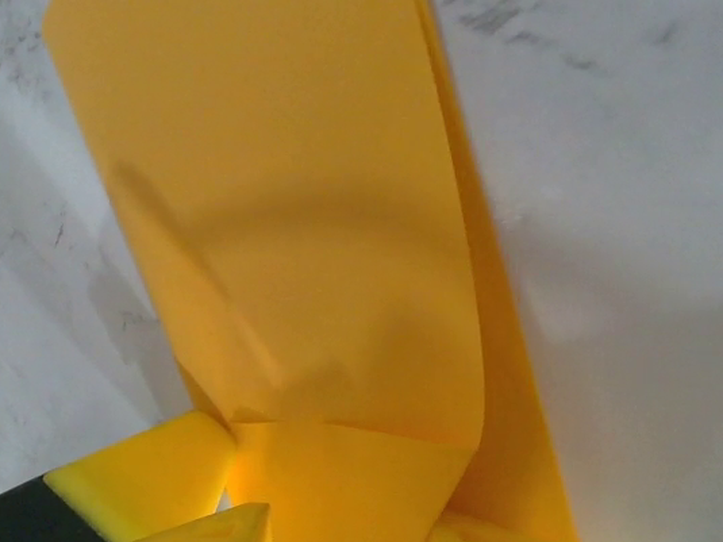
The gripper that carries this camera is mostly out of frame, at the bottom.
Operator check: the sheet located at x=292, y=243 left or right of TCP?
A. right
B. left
B
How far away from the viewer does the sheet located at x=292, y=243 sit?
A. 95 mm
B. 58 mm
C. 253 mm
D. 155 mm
A
